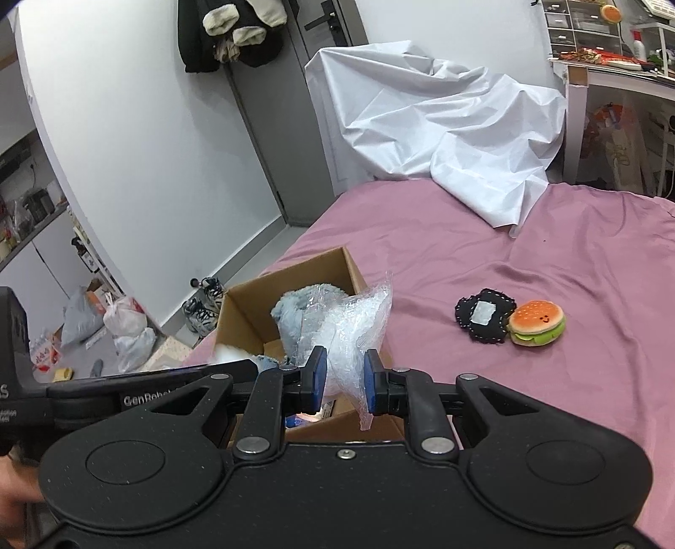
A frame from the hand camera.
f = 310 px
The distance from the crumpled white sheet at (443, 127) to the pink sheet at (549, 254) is 0.459 metres.
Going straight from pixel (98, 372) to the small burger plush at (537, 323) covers 1.741 metres.
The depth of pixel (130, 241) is 1.063 metres.
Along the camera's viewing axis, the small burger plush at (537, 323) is 0.248 metres out.
